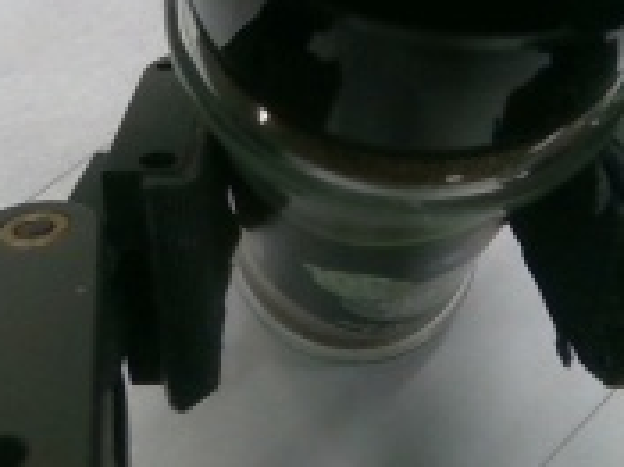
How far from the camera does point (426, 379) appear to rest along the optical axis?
0.432 ft

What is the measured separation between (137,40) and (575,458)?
0.363ft

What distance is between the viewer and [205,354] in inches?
3.31

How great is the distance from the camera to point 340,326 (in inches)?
4.09

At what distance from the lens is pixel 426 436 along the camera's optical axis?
0.423 feet

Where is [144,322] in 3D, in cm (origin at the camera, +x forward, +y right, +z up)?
(8.3, -1.8, -0.9)

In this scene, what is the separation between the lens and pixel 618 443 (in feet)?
0.424

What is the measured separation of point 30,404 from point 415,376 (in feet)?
0.286

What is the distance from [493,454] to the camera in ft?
0.421

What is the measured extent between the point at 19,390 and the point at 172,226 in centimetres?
2.6

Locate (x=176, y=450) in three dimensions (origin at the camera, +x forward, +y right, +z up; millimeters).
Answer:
(128, -22, -35)

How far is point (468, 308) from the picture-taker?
0.136m

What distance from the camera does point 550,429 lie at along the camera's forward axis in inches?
5.10
